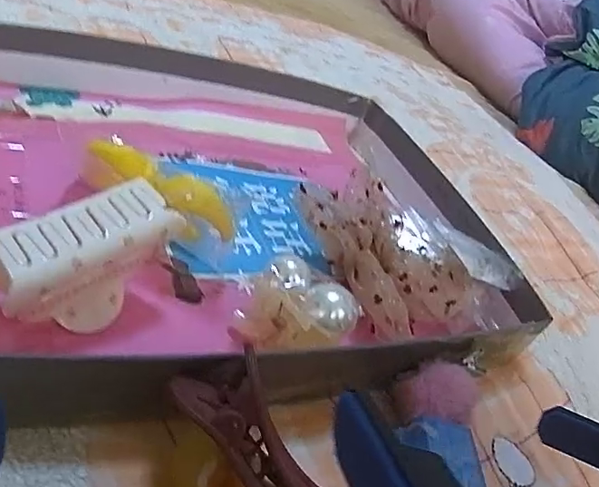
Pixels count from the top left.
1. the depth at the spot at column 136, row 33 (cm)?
Maybe 42.4 centimetres.
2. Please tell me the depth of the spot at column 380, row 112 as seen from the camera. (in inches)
The camera is 16.7 inches from the spot at column 380, row 112.
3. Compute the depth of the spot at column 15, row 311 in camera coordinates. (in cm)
I'd estimate 15.6 centimetres.
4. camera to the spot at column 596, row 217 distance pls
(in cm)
Around 70.6 centimetres.
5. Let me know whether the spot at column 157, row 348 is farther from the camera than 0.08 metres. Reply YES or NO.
YES.
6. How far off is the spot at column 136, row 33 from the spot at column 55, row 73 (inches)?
That's roughly 5.7 inches.
